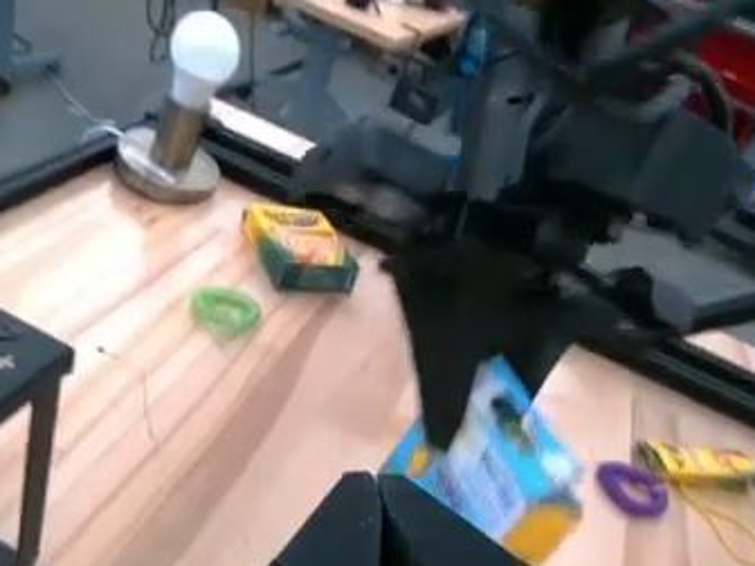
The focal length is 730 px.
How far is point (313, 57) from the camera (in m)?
2.205
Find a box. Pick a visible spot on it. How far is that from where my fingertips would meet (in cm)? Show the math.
Where the fingertips would meet: at (379, 513), depth ≈ 11.0 cm
Box: at (502, 477), depth ≈ 25.2 cm
Forward = object depth - fingertip depth = 25.2 - 11.0 = 14.2 cm
Right of the fingertips ≈ 5.6 cm
Down from the fingertips ≈ 1.3 cm
Total distance = √(forward² + right² + down²) = √(14.2² + 5.6² + 1.3²) = 15.3 cm
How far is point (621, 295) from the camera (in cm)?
30.7
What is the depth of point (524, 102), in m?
0.269
